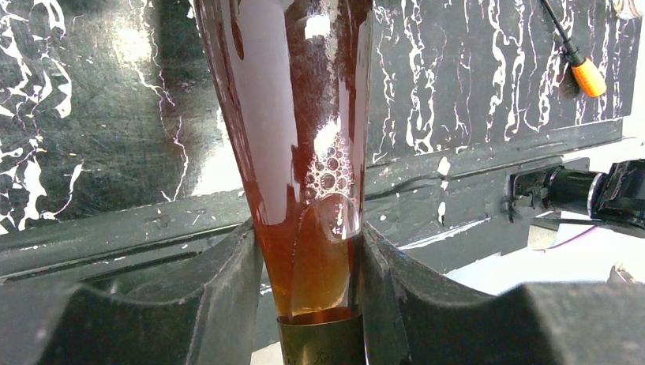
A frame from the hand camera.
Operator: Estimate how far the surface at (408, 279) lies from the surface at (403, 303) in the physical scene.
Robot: 1.3 cm.
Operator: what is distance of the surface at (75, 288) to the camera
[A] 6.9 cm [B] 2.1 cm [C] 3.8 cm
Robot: C
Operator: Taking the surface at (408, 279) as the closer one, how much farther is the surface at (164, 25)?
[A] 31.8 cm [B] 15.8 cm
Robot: B
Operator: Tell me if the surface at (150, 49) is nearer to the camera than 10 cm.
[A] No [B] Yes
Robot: A
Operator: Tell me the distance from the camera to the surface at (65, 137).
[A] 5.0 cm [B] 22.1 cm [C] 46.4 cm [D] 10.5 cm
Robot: B
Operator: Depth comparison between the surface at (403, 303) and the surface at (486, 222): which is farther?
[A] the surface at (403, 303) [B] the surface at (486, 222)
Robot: B
